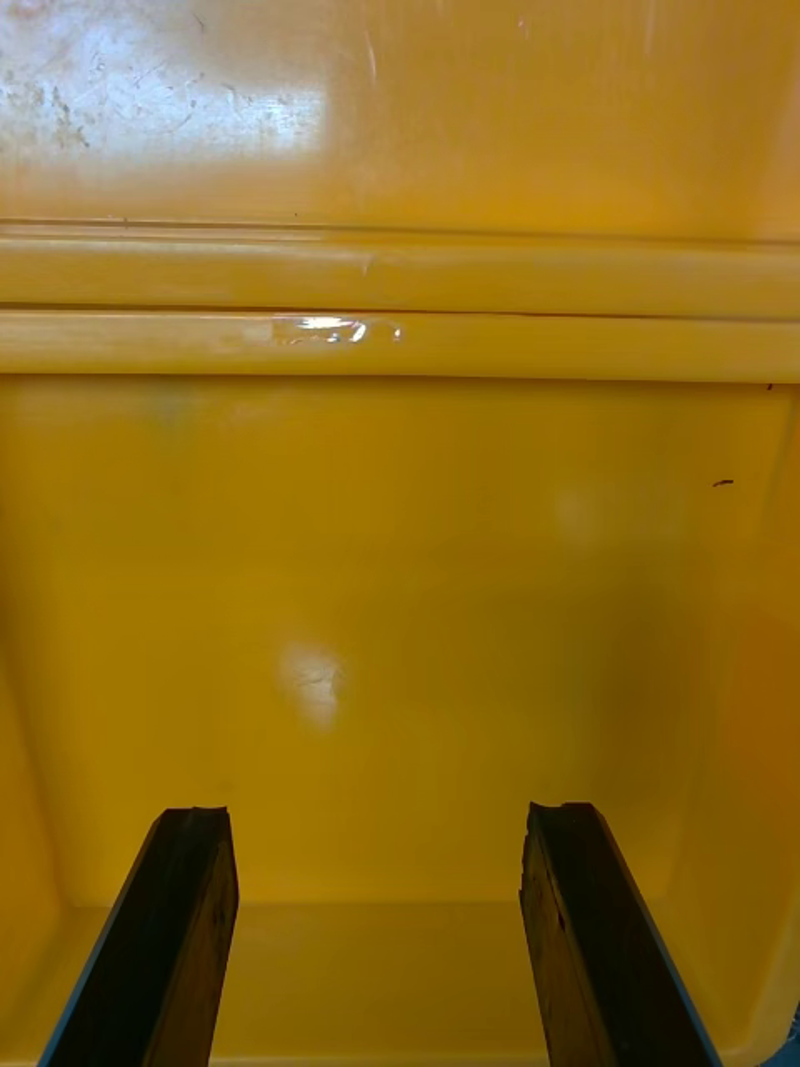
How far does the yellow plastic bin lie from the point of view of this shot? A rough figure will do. It's about 9 in away.
